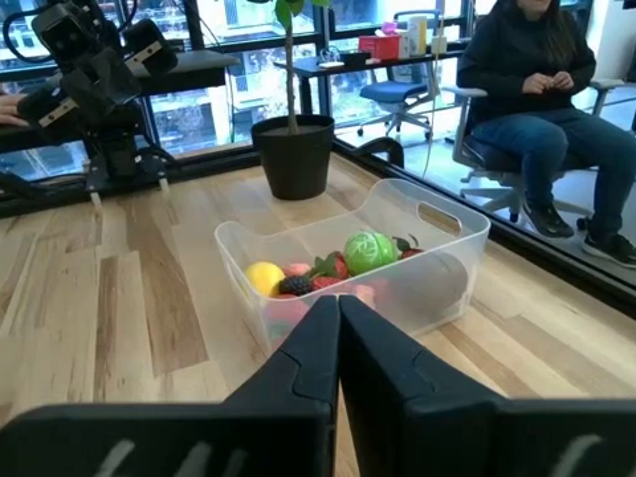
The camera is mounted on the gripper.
| distance camera to the surface at 404,69 (meters) | 3.580 |
| distance camera to the lemon seen at 264,277 (meters) | 0.368 |
| distance camera to the surface at 488,247 (meters) | 0.465 |
| distance camera to the surface at 69,56 (meters) | 0.479 |
| distance camera to the surface at 102,431 (meters) | 0.034 |
| distance camera to the surface at 595,367 (meters) | 0.307 |
| farther object (the surface at 211,372 | the surface at 612,216) | surface at 612,216 |
